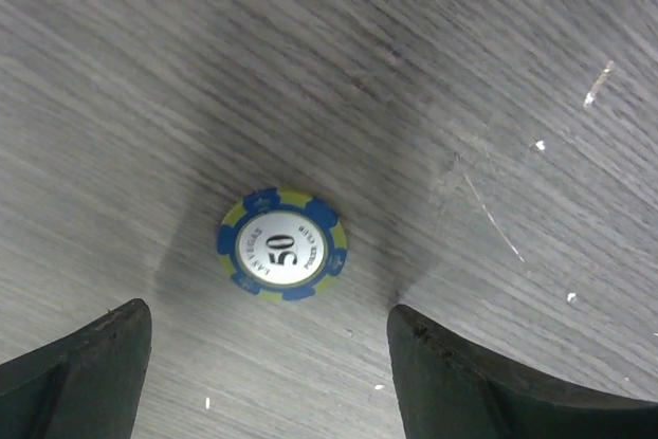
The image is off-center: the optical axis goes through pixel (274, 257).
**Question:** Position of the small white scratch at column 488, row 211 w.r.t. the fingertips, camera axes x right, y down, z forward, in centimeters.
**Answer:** 6.4, -3.1, -1.8

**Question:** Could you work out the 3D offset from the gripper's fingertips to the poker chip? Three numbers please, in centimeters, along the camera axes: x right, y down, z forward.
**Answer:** 0.5, -2.4, -1.0

